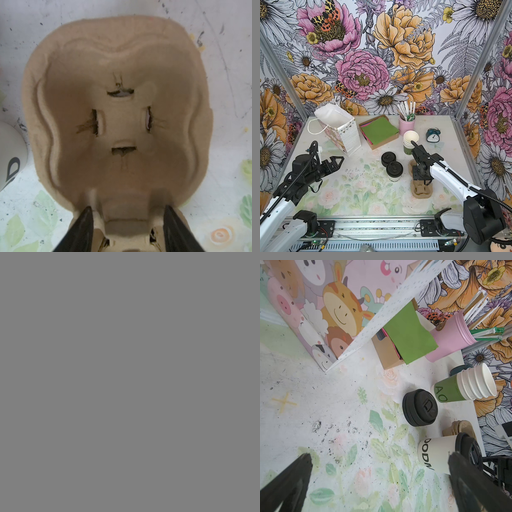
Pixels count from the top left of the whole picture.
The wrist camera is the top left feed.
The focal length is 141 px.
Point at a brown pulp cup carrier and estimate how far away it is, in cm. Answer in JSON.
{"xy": [120, 65], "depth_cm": 8.0}
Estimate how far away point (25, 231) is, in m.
0.17
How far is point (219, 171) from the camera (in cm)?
15.6
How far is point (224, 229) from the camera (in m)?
0.17
